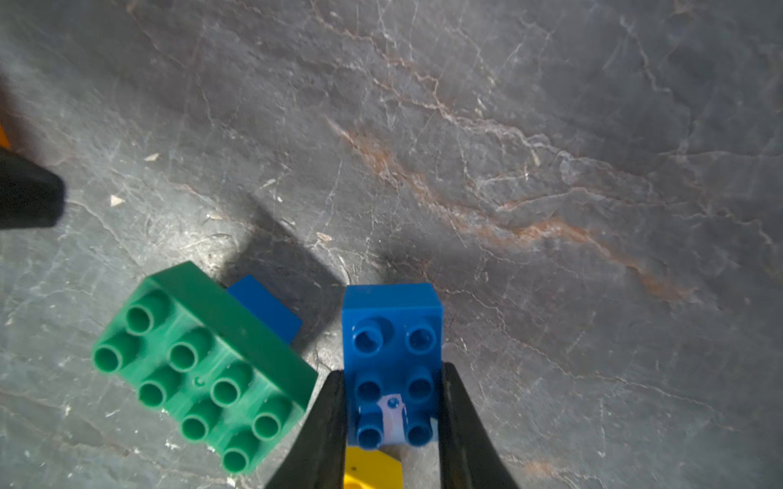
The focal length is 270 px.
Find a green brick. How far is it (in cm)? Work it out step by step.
Location: (208, 365)
Endpoints: (126, 301), (288, 430)
Size in the image = √((288 - 126)² + (430 - 301)²) = 207 px
Actual size ≈ 6.1 cm
Depth = focal length × actual size / size in the image = 270 × 6.1 / 207 = 8.0 cm
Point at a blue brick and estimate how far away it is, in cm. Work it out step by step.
Location: (392, 316)
Endpoints: (344, 367), (440, 365)
Size in the image = √((440 - 344)² + (367 - 365)²) = 96 px
Actual size ≈ 3.1 cm
Depth = focal length × actual size / size in the image = 270 × 3.1 / 96 = 8.7 cm
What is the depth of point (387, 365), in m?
0.087
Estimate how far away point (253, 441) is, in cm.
8.8
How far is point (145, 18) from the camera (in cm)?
10.6
